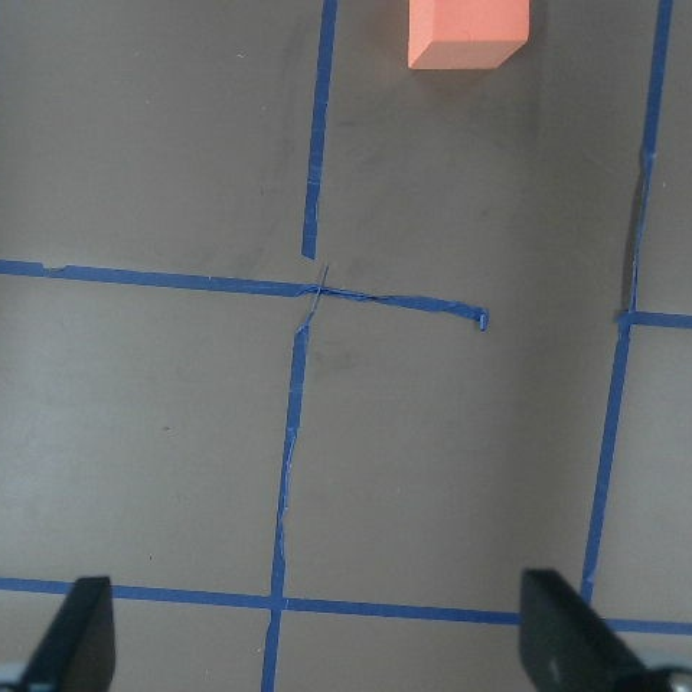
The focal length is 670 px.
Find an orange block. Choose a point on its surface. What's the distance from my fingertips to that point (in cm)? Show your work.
Where the fingertips would meet: pixel (312, 589), depth ≈ 16.0 cm
Orange block: pixel (456, 35), depth ≈ 41.2 cm
Ahead = object depth - fingertip depth = 41.2 - 16.0 = 25.2 cm
Right of the fingertips ≈ 10.8 cm
Down from the fingertips ≈ -25.1 cm
Distance = √(ahead² + right² + down²) = √(25.2² + 10.8² + (-25.1)²) = 37.2 cm
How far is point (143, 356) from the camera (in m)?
0.491
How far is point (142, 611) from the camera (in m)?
0.513
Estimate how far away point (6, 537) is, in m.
0.504
